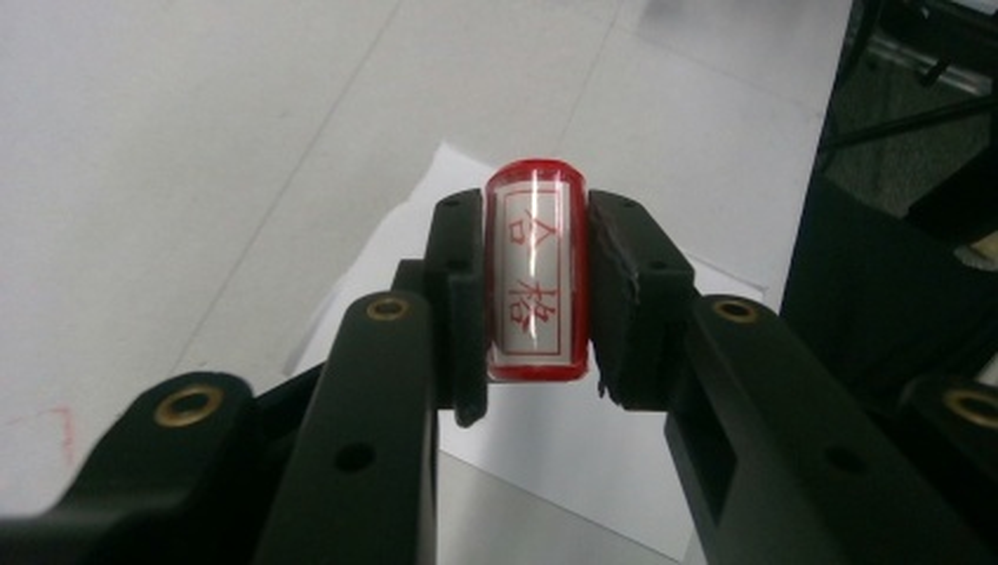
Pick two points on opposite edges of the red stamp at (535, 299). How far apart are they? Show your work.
Physical size ≈ 4.6 cm
Opposite edges: (535, 158), (535, 380)
Size in pixels = 380 - 158 = 222 px
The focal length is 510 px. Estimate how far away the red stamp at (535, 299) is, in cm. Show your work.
Depth = focal length × physical size / size in pixels = 510 × 4.6 / 222 = 10.6 cm
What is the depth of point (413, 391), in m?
0.064
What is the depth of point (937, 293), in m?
0.331
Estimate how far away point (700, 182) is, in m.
0.219
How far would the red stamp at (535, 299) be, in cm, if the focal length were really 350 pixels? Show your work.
Depth = focal length × physical size / size in pixels = 350 × 4.6 / 222 = 7.3 cm
